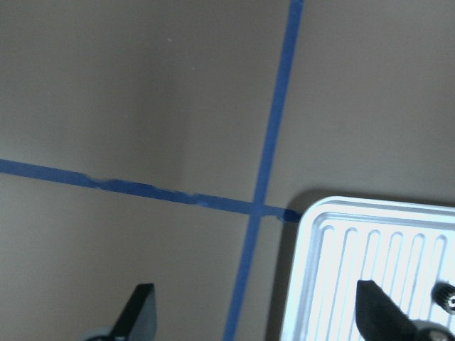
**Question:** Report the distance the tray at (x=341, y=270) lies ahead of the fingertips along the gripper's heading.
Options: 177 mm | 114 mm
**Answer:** 114 mm

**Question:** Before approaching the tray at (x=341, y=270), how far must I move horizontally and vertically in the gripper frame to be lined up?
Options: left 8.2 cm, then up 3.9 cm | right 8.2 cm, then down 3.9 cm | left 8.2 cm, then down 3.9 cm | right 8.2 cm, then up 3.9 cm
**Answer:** right 8.2 cm, then down 3.9 cm

